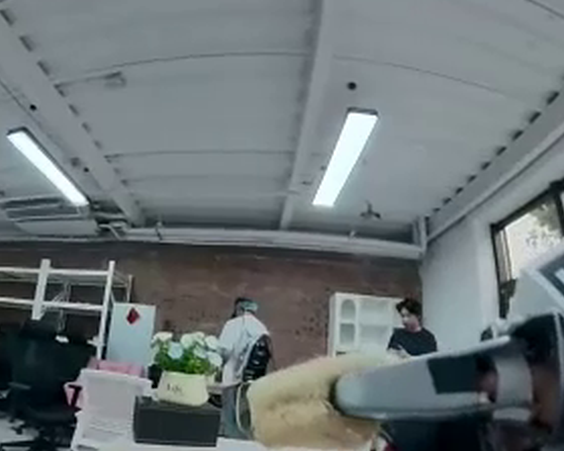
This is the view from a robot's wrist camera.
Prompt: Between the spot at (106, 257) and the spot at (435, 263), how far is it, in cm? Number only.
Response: 435.4

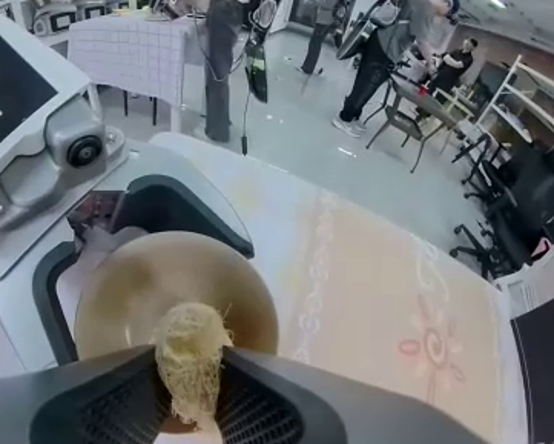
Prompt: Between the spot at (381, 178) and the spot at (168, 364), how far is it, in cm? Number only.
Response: 222.2

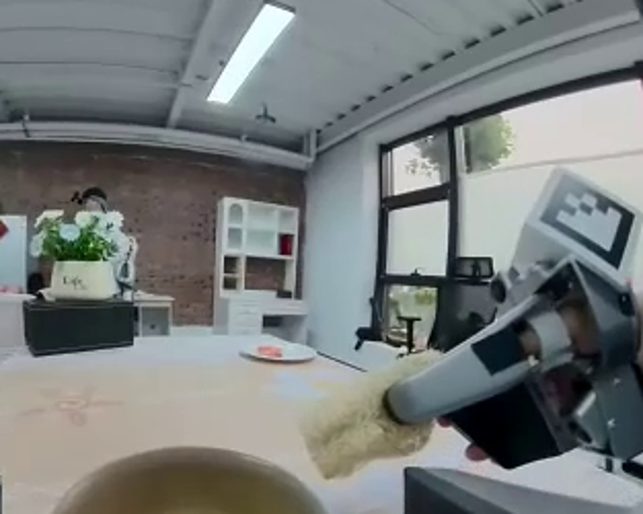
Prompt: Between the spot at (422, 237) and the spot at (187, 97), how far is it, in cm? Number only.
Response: 277.9

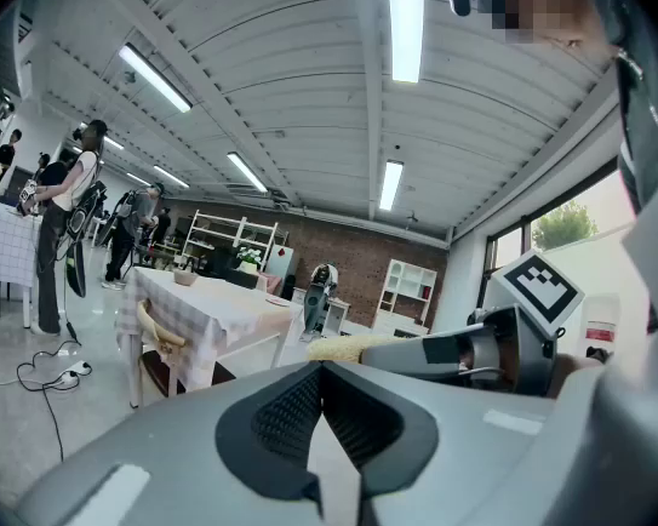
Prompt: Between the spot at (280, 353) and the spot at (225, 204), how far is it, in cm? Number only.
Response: 551.9

